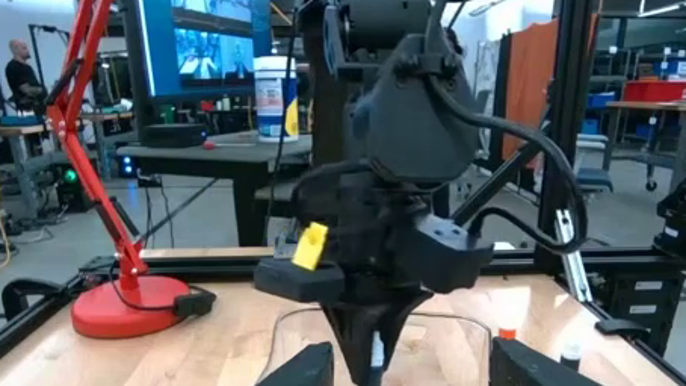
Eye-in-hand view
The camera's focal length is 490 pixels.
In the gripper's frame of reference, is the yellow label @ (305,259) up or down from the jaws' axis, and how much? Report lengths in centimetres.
Down: 4.5cm.
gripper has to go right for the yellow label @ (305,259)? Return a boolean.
False
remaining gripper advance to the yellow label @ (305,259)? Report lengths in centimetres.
Approximately 19.4cm.
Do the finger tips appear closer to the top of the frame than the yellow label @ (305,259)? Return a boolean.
False.
